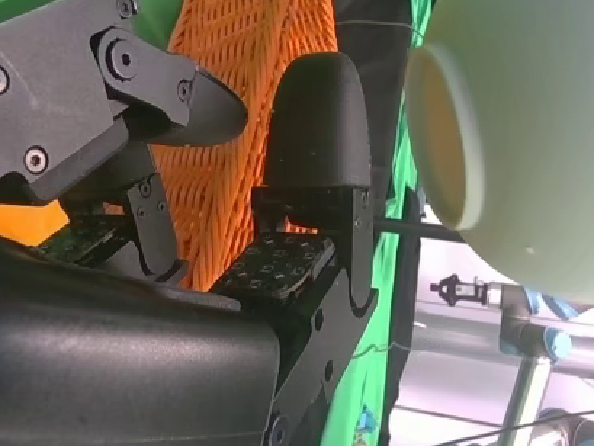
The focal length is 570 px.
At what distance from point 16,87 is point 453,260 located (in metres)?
2.13

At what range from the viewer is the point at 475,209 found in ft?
0.79

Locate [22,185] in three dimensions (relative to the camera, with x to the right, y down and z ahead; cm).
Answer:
(-4.9, -0.7, 9.8)

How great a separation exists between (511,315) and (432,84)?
4.505ft

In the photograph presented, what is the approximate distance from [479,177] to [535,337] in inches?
53.42

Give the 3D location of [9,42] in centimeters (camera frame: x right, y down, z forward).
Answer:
(-4.8, -3.0, 9.1)

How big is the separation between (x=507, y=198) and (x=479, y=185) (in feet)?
0.04

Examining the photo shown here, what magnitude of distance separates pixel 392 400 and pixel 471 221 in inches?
44.64

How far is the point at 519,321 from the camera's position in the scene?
1.49 metres

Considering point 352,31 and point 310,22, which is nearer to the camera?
point 310,22

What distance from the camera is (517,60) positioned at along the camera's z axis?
0.667ft

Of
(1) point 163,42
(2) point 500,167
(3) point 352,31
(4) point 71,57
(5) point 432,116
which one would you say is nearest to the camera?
(4) point 71,57

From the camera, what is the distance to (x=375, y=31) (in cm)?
115.4

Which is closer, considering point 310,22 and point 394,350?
point 310,22

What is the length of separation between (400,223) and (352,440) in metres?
0.34

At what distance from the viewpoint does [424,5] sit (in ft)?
4.13

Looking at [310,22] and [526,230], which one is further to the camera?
[310,22]

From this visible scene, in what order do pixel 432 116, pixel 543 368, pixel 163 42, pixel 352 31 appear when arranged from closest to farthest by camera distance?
pixel 432 116
pixel 163 42
pixel 352 31
pixel 543 368

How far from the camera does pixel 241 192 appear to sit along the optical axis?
0.27 meters

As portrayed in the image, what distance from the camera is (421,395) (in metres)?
1.97

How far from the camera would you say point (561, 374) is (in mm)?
1677

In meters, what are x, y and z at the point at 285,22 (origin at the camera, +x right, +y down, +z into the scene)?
(-0.007, -0.115, 0.318)

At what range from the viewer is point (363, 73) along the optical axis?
1.12 metres
